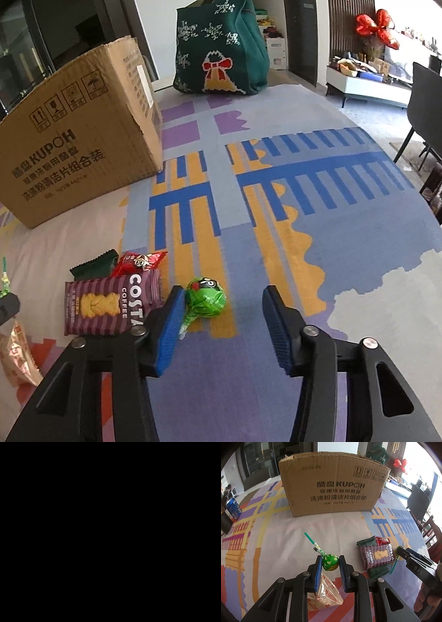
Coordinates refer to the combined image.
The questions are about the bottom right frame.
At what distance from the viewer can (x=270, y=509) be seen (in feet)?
0.754

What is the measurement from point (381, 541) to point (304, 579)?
6.85 inches

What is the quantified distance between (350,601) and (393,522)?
0.864 feet

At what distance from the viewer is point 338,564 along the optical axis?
0.107m

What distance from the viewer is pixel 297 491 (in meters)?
0.143

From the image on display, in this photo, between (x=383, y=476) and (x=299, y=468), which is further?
(x=383, y=476)

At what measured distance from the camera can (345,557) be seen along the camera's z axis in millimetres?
162

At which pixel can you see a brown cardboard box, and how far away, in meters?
(331, 486), 0.148 meters

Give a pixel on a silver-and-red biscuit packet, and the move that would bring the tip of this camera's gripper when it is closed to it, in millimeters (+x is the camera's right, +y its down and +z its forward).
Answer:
[326, 596], offset (-6, 50, -31)

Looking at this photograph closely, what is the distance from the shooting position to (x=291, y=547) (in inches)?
6.59

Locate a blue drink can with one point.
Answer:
(233,508)

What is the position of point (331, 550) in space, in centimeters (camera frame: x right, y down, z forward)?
(0.3, 2.9, 16.9)

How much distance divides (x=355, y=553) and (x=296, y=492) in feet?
0.570

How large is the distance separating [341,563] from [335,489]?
5.56 inches

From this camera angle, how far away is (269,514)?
0.710 feet

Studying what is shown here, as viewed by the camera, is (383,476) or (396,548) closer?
(383,476)

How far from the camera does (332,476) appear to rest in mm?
127

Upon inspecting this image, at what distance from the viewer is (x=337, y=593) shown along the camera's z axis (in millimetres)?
113

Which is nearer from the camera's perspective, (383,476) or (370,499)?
(383,476)

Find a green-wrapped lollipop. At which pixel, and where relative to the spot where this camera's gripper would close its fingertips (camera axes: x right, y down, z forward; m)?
[330,562], offset (0.000, -0.002, -0.028)

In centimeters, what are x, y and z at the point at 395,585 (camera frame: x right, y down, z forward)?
(15.1, 11.4, 12.7)
